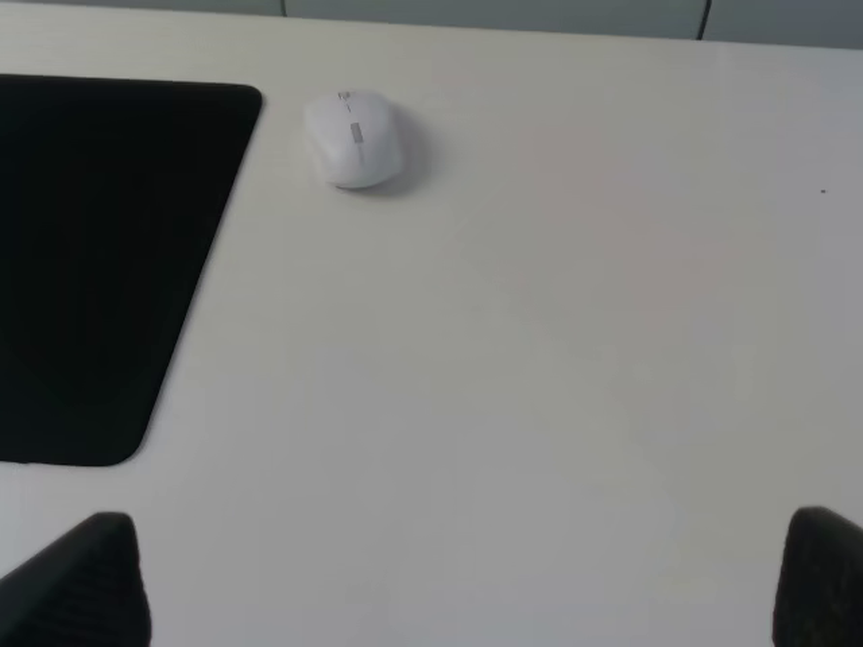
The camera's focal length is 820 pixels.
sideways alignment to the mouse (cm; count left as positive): +4.2
